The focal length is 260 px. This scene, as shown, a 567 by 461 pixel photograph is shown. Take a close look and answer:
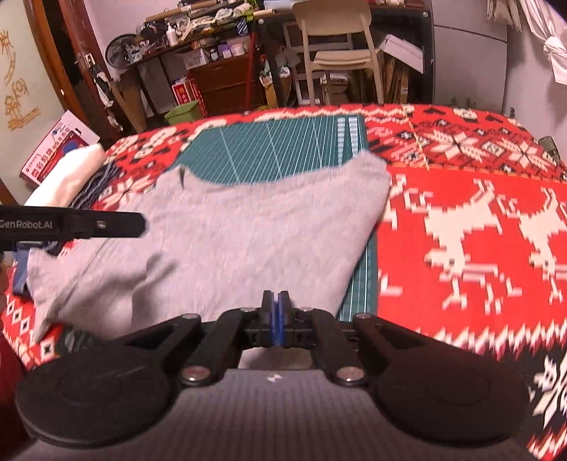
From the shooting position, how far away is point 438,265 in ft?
0.58

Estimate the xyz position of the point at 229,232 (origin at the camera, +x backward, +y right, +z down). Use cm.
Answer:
(-22.8, -3.8, 0.0)

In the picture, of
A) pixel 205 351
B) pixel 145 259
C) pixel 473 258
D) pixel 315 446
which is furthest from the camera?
pixel 145 259

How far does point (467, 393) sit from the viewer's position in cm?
3.8

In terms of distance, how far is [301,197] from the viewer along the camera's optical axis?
0.766 ft

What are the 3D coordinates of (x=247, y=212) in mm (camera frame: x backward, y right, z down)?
(-240, -23, -18)

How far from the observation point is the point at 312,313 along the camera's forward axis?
0.10 metres

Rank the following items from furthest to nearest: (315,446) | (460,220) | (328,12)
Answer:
1. (328,12)
2. (460,220)
3. (315,446)

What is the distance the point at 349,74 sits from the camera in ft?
4.43

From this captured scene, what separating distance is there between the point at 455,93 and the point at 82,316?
5.653ft

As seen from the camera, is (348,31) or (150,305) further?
(348,31)

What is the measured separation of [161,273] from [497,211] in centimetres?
33.1

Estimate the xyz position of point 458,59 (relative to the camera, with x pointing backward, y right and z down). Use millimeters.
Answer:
(-915, 996, -936)

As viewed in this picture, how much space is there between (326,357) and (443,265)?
0.17 meters

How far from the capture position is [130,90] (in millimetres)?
2028

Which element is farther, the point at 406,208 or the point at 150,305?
the point at 406,208

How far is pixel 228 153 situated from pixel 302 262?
24.7 centimetres

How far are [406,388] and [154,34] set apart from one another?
2.34 m

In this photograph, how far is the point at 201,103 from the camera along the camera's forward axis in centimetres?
177.3

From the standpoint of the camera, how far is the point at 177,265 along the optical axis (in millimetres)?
217

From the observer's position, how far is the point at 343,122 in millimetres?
373

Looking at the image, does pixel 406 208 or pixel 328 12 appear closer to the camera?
pixel 406 208

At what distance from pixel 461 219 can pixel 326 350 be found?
0.21 meters
